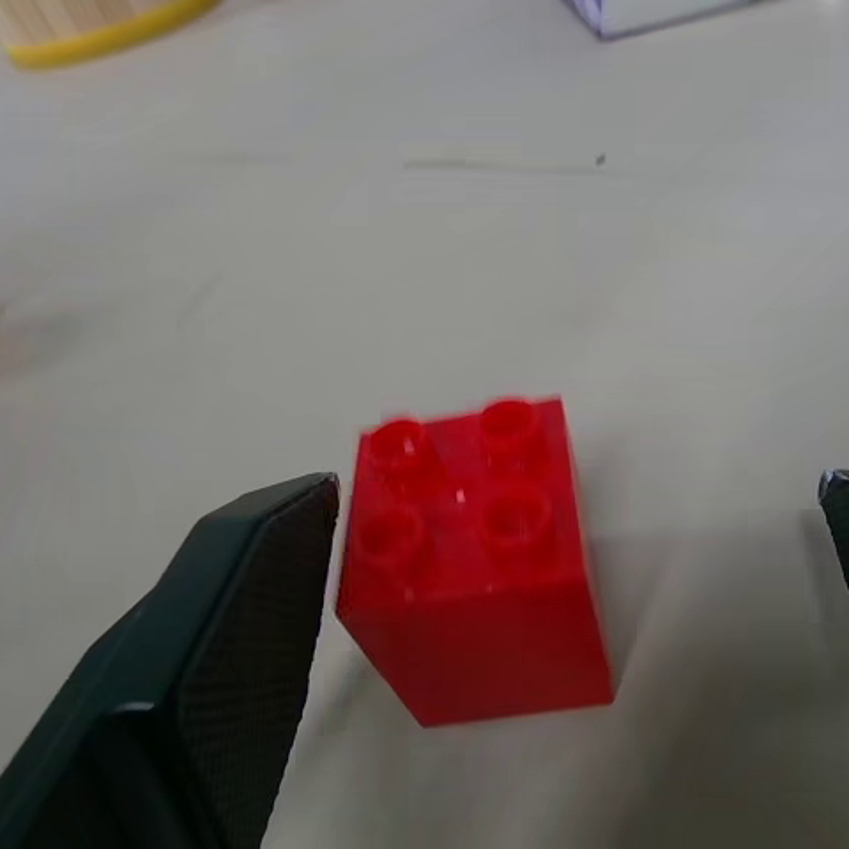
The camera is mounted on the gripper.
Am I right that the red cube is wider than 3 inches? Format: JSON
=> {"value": false}
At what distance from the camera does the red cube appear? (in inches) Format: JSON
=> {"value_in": 3.4}
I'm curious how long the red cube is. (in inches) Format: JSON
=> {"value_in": 1.7}
